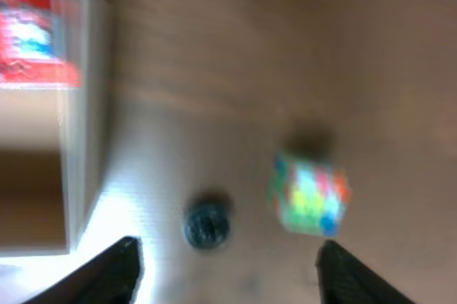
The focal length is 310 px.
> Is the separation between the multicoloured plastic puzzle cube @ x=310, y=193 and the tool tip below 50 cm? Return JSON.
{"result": true}
